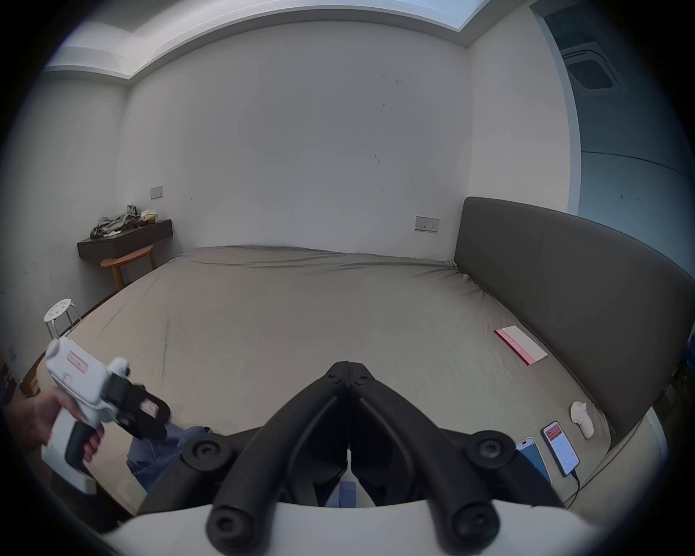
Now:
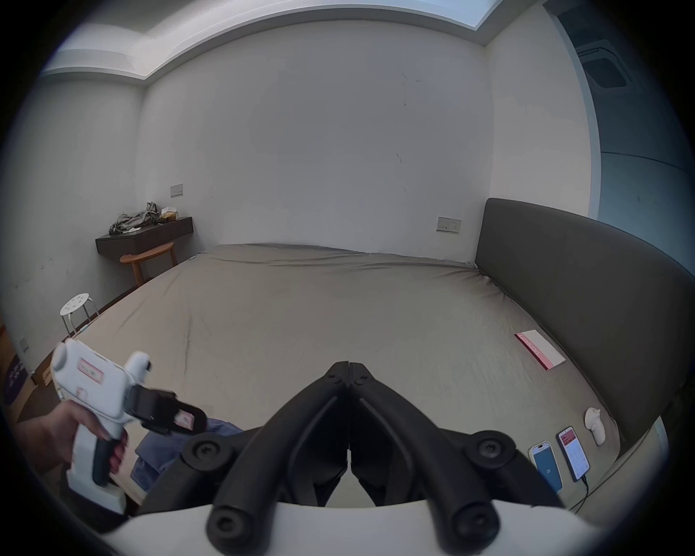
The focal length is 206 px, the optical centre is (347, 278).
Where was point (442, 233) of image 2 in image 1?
[420, 232]
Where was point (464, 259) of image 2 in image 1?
[443, 258]
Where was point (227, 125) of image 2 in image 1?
[207, 126]
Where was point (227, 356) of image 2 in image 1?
[204, 358]
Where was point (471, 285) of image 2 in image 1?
[449, 282]
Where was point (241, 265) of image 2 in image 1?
[219, 267]
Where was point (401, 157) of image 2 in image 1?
[379, 157]
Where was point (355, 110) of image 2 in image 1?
[334, 111]
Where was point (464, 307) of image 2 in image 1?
[442, 305]
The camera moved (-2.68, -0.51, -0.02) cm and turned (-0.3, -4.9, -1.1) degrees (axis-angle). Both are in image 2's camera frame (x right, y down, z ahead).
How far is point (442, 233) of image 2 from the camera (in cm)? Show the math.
Match in image 1: (420, 232)
Lens distortion: too large to triangulate
Depth by eye ≈ 131.4 cm
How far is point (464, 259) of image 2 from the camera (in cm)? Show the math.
Match in image 1: (443, 258)
Lens distortion: too large to triangulate
Depth by eye ≈ 137.1 cm
